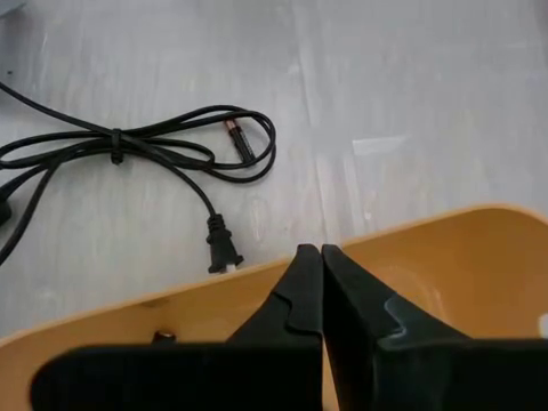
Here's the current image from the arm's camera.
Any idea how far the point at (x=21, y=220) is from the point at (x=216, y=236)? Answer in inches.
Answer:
Approx. 5.0 in.
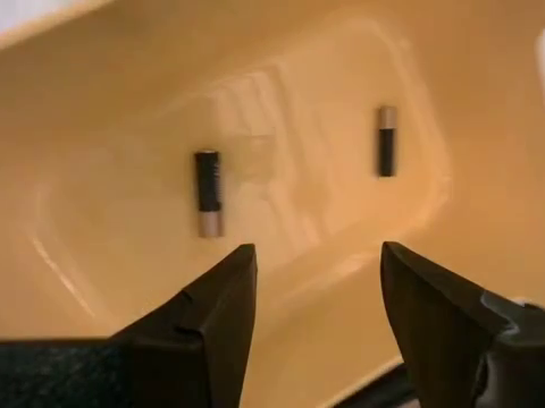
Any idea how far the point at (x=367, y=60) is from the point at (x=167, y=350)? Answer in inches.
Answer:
Approx. 8.5 in.
